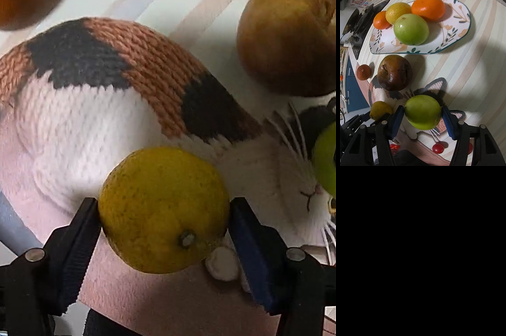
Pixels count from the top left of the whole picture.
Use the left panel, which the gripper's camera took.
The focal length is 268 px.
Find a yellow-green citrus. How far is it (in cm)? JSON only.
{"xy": [164, 209], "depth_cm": 9.1}
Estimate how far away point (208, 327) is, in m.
0.15
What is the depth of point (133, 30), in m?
0.14
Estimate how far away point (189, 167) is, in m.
0.10
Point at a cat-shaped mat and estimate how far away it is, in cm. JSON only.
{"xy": [91, 115], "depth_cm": 14.1}
